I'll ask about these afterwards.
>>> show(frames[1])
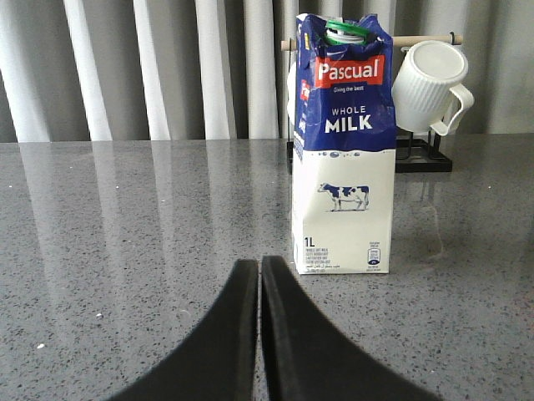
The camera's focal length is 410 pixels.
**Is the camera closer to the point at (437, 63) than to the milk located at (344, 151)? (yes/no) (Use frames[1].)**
no

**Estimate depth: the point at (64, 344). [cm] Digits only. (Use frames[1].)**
27.4

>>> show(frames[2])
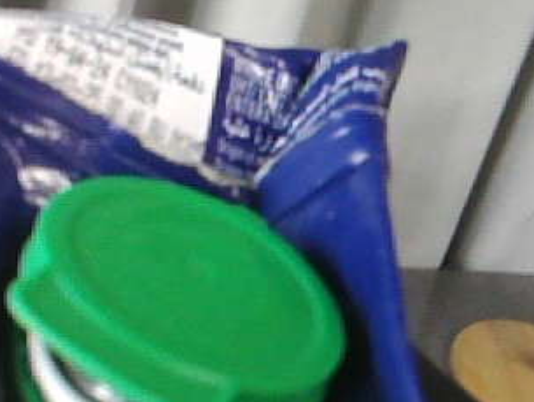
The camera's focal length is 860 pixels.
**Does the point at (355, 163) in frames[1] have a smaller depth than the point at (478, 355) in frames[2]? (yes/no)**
yes

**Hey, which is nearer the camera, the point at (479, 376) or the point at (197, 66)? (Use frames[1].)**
point at (479, 376)

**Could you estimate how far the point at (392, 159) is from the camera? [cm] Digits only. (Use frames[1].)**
30.1

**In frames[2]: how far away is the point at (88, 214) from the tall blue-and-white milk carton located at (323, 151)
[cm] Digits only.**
3.2

